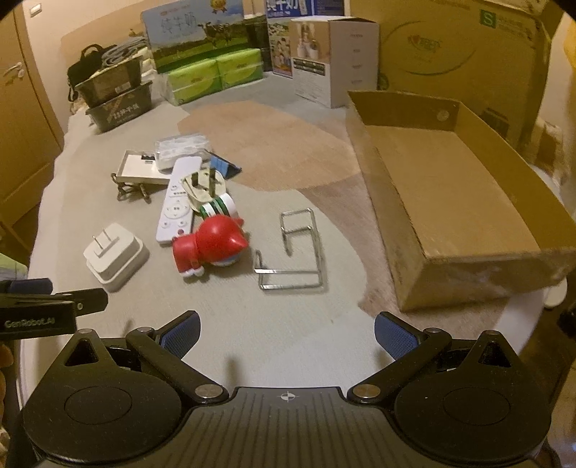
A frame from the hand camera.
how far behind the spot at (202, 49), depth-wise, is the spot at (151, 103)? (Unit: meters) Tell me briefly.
The gap is 0.099 m.
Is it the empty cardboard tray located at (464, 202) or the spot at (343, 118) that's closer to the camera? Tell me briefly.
Looks like the empty cardboard tray located at (464, 202).
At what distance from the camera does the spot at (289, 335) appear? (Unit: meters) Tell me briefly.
It's about 0.198 m away.
